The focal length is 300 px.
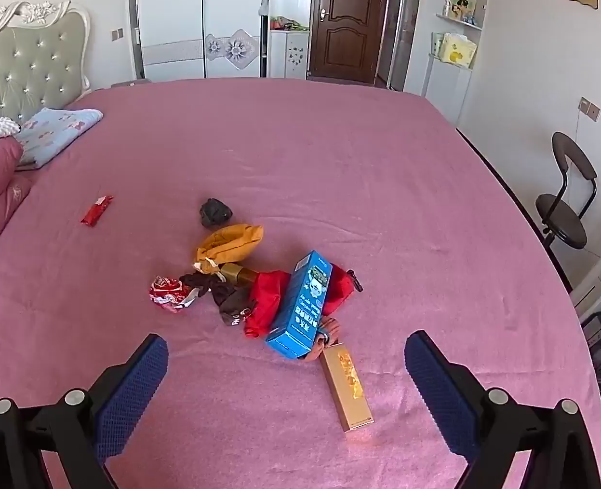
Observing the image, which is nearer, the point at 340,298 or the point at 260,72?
the point at 340,298

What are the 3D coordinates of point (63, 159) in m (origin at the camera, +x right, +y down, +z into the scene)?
(-0.877, -0.328, 0.809)

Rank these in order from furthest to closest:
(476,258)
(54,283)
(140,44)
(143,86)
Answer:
(140,44)
(143,86)
(476,258)
(54,283)

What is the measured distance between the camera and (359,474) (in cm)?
29.8

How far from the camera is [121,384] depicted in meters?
0.072

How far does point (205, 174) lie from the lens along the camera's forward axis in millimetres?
738

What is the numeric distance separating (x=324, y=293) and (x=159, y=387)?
0.289 metres

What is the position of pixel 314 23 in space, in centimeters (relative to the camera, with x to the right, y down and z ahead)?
(21.6, -279.9, 298.4)

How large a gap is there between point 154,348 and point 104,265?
1.770 ft

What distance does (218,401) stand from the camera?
1.187 ft

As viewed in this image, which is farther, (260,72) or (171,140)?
(260,72)

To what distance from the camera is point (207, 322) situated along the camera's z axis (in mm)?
450

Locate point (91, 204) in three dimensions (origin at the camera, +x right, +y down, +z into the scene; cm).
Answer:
(-55.3, -11.0, 64.0)

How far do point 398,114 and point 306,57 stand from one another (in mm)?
1789

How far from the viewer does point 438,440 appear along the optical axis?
0.326 metres

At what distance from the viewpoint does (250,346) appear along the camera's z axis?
1.404 ft

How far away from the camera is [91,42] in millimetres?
1306

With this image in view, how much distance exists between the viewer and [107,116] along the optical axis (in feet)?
3.517

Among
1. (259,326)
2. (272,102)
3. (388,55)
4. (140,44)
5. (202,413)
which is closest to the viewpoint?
(202,413)

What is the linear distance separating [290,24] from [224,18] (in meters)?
0.683

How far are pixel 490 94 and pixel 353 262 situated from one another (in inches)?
97.42

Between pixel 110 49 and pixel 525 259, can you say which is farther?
pixel 110 49

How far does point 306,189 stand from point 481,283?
46.2 centimetres
